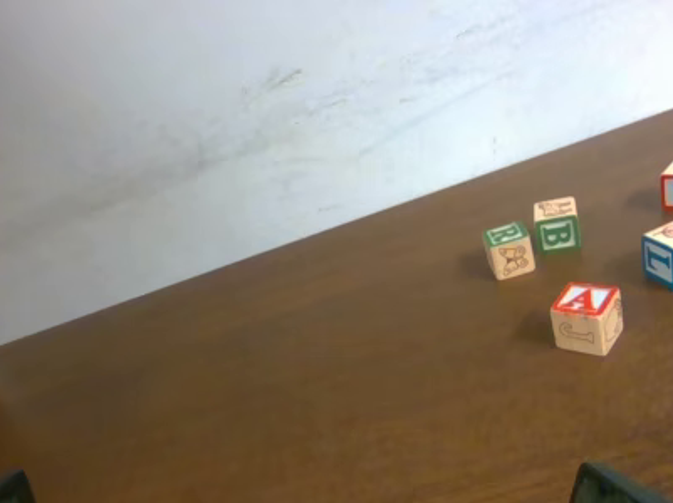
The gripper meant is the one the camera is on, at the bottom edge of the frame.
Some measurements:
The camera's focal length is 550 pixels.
<question>Relative to the hand, does the beige cube seen at (586, 309) fall on the left or right?</question>
<answer>Right</answer>
<question>How much reach is still needed along the approach axis to get level with the beige cube seen at (586, 309)?</question>
<answer>210 mm</answer>
